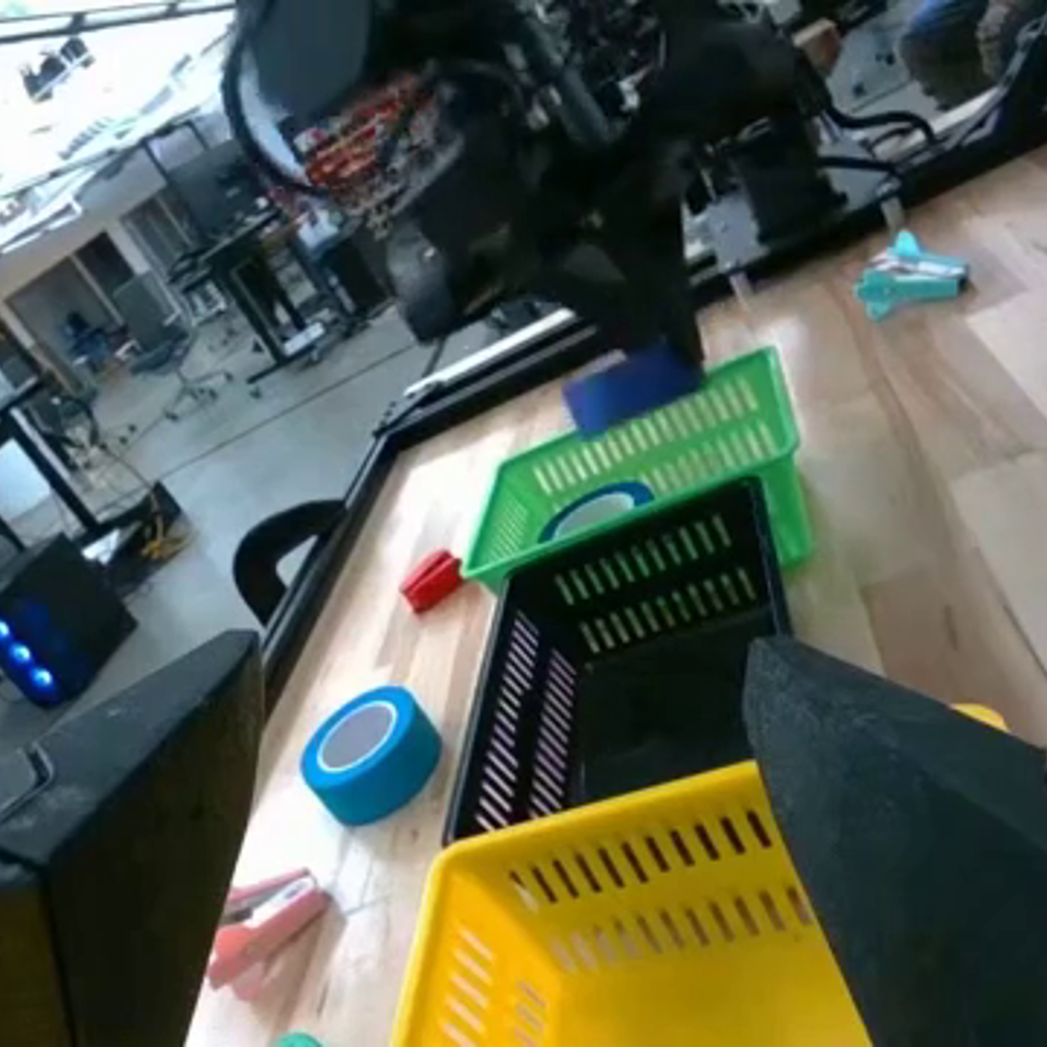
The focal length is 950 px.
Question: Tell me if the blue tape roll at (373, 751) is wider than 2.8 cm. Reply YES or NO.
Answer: YES

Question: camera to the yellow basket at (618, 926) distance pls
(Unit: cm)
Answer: Roughly 27.1 cm from the viewpoint.

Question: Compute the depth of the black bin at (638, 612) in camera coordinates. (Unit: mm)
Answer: The black bin at (638, 612) sits about 398 mm away.

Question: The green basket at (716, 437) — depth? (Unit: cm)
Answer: Its depth is about 46.4 cm.

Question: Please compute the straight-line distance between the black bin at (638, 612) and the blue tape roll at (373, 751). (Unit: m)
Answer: My estimate is 0.128 m.

